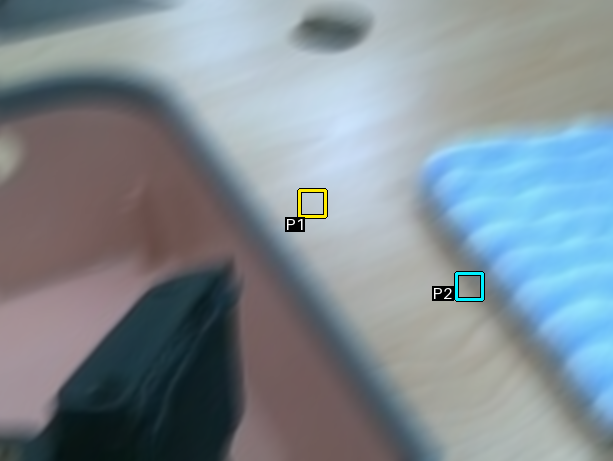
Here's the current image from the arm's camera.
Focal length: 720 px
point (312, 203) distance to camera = 35.2 centimetres
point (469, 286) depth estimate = 30.8 centimetres
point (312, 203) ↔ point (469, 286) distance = 8.8 centimetres
